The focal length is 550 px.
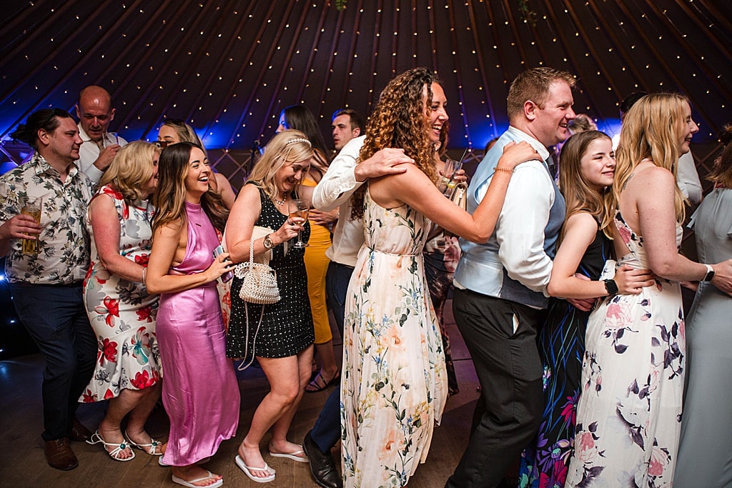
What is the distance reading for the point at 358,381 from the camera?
1.67 m

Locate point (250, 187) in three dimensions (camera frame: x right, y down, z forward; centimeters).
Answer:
(-42, -20, 200)

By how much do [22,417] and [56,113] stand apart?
5.00 feet

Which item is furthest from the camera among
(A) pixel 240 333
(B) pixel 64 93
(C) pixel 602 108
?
(C) pixel 602 108

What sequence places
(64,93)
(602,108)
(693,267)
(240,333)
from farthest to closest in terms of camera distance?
1. (602,108)
2. (64,93)
3. (240,333)
4. (693,267)

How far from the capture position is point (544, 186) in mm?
1551

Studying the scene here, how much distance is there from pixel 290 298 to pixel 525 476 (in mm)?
1017

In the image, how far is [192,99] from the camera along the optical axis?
14.8ft

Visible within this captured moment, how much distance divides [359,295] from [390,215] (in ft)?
0.87

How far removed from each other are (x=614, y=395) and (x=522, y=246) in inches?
19.4

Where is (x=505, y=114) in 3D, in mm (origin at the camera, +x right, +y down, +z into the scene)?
(1227, -1142, 4867)

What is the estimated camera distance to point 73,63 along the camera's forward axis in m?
3.66

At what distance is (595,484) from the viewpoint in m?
1.57

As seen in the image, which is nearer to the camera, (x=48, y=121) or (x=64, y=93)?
(x=48, y=121)

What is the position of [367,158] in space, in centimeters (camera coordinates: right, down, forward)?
(0, -26, 166)

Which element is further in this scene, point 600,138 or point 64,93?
point 64,93

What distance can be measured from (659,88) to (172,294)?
3963 mm

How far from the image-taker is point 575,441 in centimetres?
162

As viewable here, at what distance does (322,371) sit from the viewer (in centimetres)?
302

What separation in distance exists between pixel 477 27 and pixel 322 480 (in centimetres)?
356

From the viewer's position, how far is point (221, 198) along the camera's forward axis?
2492 mm

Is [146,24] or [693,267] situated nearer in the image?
[693,267]

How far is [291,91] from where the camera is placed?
15.4 ft
